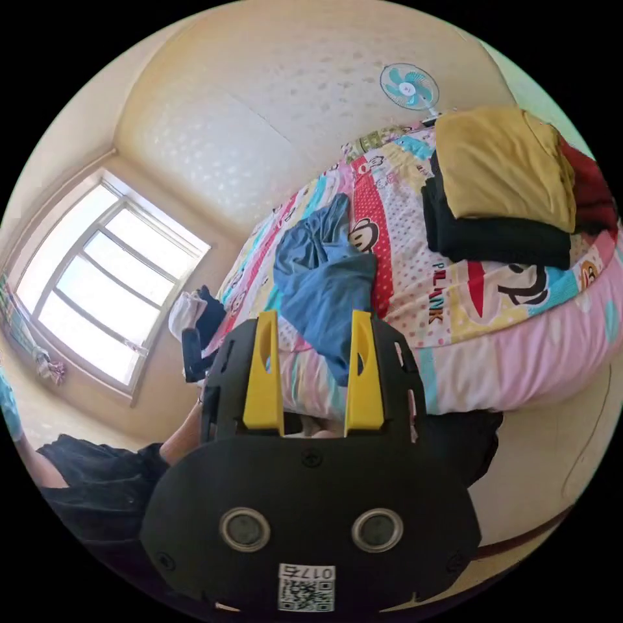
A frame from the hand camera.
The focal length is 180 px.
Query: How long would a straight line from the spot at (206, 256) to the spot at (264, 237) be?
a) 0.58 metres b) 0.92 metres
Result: b
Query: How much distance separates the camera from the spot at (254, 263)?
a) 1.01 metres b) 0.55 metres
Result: a
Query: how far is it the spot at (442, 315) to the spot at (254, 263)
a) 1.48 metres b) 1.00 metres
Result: b
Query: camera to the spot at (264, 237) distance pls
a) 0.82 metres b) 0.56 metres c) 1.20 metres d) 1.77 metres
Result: c
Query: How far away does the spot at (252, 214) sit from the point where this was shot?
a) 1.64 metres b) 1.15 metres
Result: a
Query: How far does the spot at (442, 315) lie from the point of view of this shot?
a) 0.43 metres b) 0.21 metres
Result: b
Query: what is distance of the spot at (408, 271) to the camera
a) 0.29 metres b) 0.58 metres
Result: a
